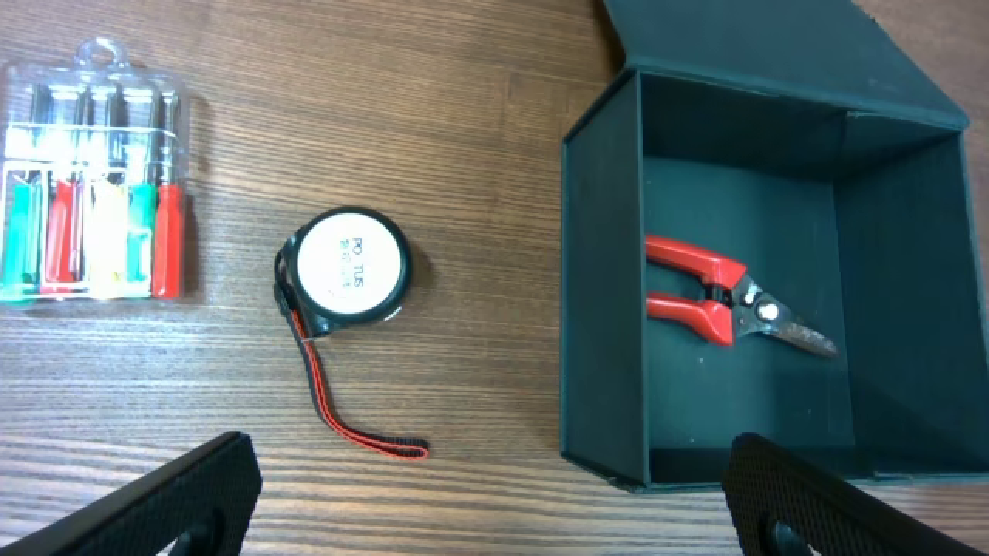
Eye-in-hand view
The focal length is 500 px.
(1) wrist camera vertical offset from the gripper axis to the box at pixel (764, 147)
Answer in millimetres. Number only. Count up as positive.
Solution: 14
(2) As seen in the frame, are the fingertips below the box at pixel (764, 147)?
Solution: yes
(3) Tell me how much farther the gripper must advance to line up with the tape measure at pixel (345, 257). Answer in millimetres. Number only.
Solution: 131
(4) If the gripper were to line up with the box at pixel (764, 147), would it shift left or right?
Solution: right
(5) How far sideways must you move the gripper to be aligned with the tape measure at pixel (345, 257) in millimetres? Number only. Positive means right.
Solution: -65
